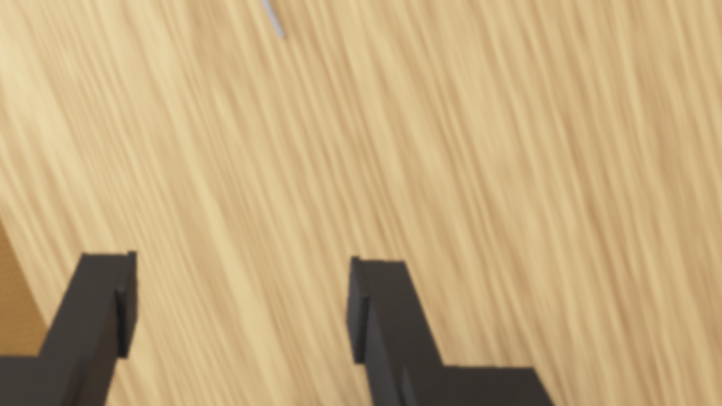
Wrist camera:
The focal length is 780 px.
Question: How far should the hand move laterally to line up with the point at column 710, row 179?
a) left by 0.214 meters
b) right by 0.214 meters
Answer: b) right by 0.214 meters

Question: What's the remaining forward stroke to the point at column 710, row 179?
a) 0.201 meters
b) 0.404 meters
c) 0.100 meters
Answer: a) 0.201 meters

